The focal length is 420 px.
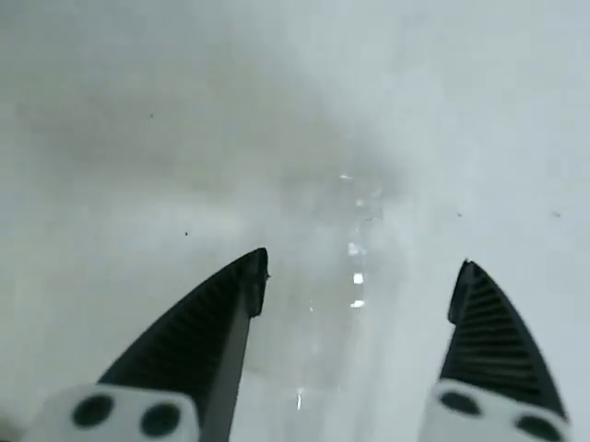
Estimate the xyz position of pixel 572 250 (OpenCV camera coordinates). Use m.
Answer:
(0.108, 0.013, 0.159)

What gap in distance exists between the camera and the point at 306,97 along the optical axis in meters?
0.136

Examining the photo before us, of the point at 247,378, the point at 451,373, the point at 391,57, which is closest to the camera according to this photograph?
the point at 451,373

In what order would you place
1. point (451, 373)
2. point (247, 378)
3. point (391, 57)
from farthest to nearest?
point (247, 378) > point (391, 57) > point (451, 373)

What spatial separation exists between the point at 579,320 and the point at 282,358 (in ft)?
0.407

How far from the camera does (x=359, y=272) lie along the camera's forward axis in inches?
6.38

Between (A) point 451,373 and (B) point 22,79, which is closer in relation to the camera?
(A) point 451,373

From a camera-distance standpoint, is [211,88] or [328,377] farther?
[328,377]

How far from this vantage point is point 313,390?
18.7 cm

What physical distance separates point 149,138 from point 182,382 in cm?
8.6

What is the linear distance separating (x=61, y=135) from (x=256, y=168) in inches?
2.59

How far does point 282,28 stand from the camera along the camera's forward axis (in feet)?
0.421

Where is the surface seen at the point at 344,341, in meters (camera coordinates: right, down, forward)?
(0.023, 0.053, 0.176)

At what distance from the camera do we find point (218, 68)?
0.132 meters

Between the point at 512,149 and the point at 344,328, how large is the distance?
0.303ft

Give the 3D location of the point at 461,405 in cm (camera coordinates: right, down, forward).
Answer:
(3.1, 3.4, 7.5)

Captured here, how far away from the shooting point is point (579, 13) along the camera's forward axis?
12.8 cm

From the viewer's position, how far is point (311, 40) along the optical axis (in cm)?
12.9

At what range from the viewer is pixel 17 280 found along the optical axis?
6.42 inches

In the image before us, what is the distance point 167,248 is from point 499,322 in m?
0.113

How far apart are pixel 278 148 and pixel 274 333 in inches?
3.10

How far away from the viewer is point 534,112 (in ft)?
0.456
